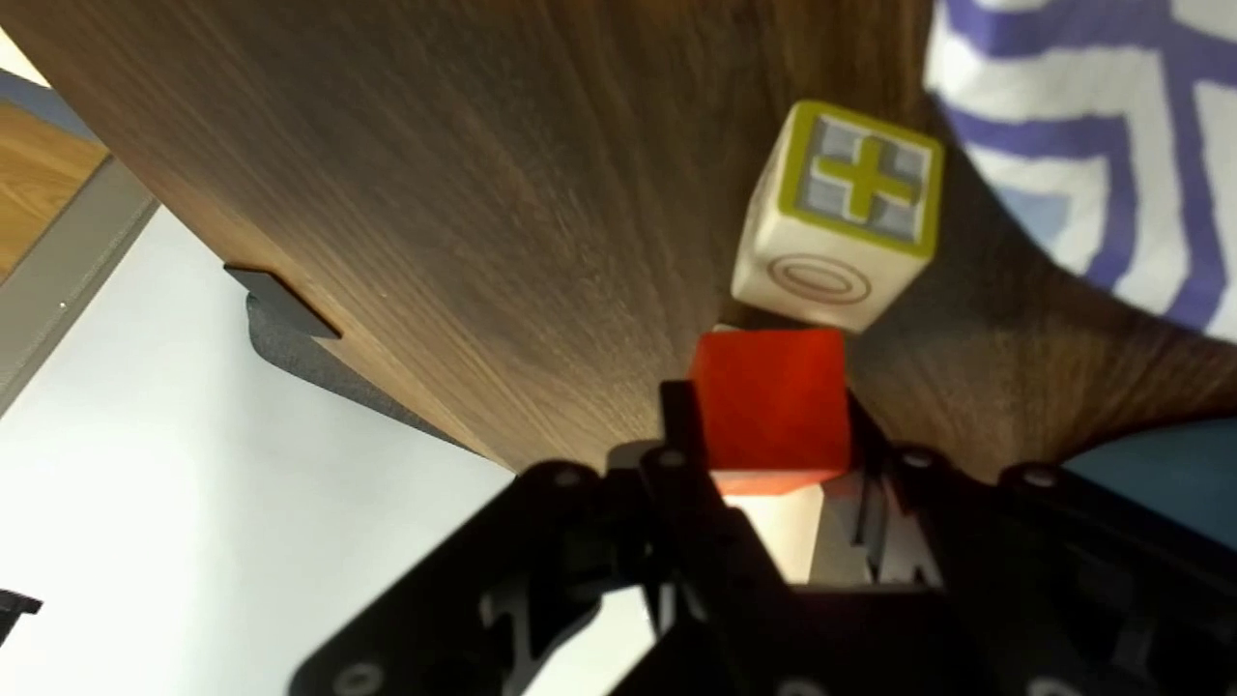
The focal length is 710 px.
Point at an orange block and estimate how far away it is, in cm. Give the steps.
Pixel: (766, 378)
Endpoints: (701, 417), (846, 405)
Size in pixels = sqrt((846 - 701)^2 + (417 - 405)^2) = 145 px
Real size ≈ 3.0 cm
Distance = focal length * real size / size in pixels = 710 * 3.0 / 145 = 14.7 cm
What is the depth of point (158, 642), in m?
1.238
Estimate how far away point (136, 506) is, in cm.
126.7
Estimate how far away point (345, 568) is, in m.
1.402
